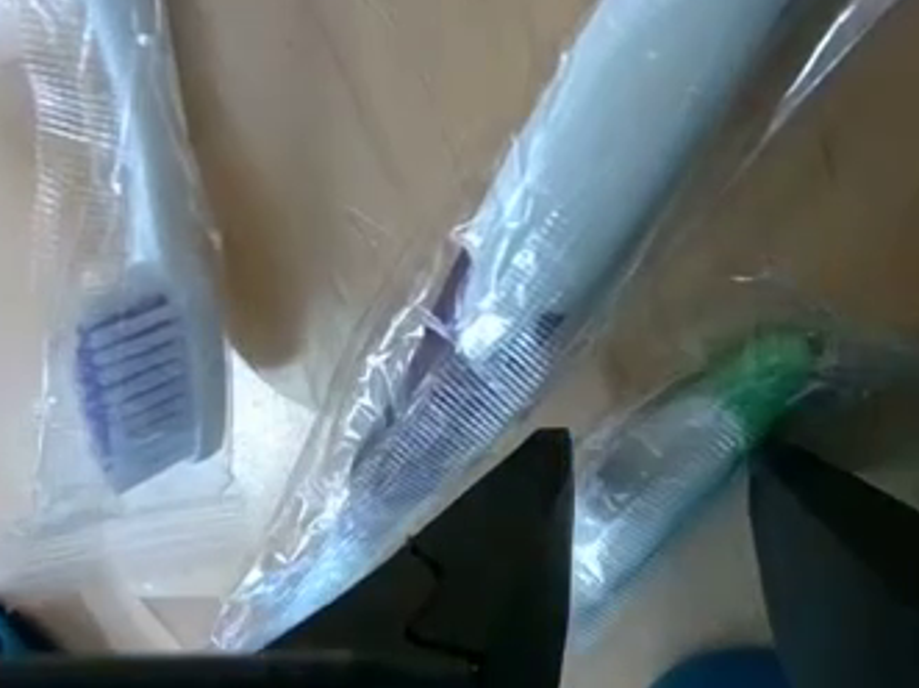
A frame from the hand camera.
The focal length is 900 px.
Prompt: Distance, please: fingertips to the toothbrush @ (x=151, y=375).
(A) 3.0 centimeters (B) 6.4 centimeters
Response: (B) 6.4 centimeters

